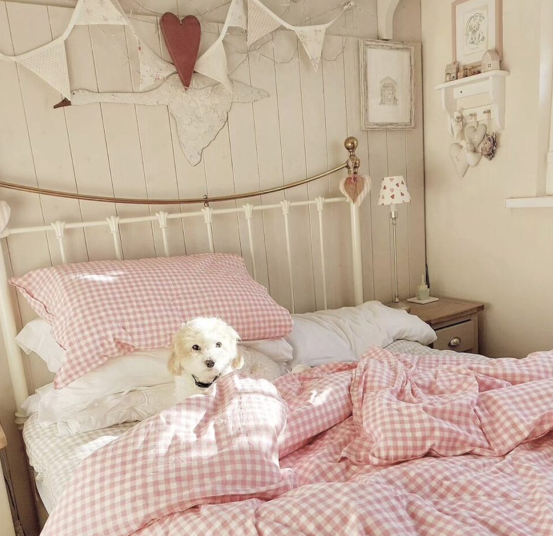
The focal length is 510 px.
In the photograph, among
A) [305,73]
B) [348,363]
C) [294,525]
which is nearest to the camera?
[294,525]

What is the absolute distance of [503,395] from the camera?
3.80ft

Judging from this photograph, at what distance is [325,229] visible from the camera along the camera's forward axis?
2.37 metres

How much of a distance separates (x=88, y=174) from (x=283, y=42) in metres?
0.99

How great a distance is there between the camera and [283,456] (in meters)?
1.14

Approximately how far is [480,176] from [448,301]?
612mm

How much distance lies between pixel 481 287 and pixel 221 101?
1.48 m

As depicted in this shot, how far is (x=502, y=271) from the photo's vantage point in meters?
2.36

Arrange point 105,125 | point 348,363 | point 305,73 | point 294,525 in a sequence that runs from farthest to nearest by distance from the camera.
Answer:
point 305,73 → point 105,125 → point 348,363 → point 294,525

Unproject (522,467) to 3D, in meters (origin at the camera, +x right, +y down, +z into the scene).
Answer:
(0.49, 0.40, 1.02)

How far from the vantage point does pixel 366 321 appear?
2003 mm

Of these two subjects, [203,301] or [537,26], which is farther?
[537,26]

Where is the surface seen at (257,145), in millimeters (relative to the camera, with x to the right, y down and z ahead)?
(-79, -509, 2150)

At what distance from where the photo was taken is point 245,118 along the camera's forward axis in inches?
82.9

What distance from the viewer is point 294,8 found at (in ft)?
7.14

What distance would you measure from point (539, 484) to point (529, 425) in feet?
0.55

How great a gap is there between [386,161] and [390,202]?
325 mm

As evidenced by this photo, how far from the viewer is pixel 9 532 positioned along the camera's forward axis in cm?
132

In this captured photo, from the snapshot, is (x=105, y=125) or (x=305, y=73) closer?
(x=105, y=125)

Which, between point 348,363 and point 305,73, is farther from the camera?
point 305,73

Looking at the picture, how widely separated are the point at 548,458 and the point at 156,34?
1.80 metres

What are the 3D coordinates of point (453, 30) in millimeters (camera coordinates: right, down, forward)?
(819, -1097, 2381)

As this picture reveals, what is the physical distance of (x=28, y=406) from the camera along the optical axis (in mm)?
1624
